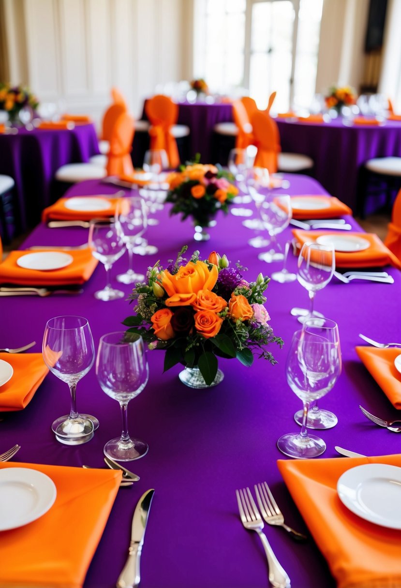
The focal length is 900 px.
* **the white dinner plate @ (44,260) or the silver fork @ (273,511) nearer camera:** The silver fork
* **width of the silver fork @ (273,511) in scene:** 0.03 m
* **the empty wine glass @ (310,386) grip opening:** 0.07 m
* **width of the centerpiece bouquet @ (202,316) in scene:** 0.26 m
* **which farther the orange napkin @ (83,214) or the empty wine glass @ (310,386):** The orange napkin
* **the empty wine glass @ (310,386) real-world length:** 0.20 m
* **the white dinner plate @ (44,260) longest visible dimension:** 0.13 m
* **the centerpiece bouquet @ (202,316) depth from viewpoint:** 1.47 m
